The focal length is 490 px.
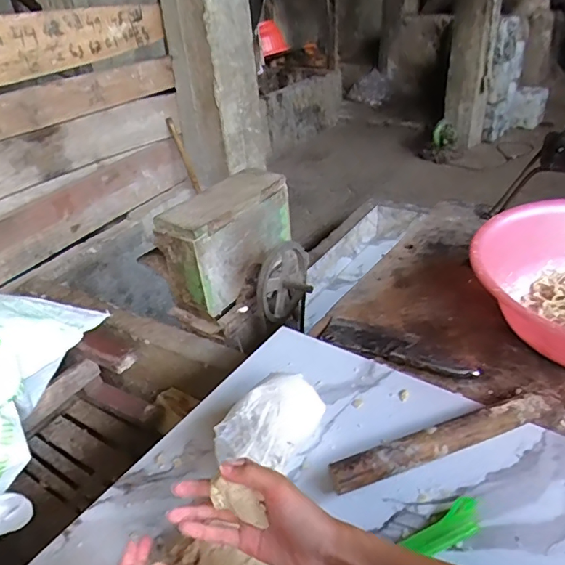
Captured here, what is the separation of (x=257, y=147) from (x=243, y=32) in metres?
0.436

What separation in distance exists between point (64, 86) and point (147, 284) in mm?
750

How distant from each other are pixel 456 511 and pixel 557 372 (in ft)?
0.960

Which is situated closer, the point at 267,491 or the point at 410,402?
the point at 267,491

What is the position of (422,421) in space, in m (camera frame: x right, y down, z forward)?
(0.186, 0.185, 0.649)

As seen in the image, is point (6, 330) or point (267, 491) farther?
point (6, 330)

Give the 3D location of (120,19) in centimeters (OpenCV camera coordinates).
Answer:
(-56.1, -91.2, 169.2)

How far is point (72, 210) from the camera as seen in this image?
1.676 meters

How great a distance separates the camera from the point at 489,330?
30.38 inches

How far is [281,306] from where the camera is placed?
120.3 centimetres

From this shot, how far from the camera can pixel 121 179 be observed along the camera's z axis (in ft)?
5.825

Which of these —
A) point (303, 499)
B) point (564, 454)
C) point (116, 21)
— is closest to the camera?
point (303, 499)

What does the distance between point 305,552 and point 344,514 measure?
0.169 meters

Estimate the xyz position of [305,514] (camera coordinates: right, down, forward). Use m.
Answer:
(0.018, 0.185, 0.388)

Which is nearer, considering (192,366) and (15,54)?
(192,366)

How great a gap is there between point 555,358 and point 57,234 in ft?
5.019

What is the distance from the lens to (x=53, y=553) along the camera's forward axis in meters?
0.542

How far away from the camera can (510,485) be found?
1.796ft

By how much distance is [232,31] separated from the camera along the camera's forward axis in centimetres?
179.2

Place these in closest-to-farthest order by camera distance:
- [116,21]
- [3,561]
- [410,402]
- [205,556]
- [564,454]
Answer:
[205,556]
[564,454]
[410,402]
[3,561]
[116,21]

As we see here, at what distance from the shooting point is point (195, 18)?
174.0cm

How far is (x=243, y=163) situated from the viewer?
2.046 meters

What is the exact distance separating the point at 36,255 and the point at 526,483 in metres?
1.548
